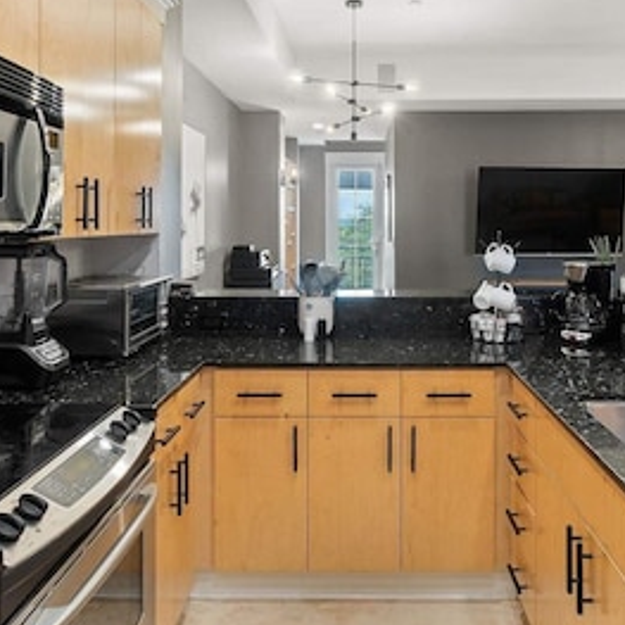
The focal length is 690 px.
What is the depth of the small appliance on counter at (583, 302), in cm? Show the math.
Opposite edges: (588, 259), (588, 343)
Physical size: about 35.7 cm
Apparent size = 343 - 259 = 84 px
Depth = focal length * physical size / apparent size = 690 * 35.7 / 84 = 293.3 cm
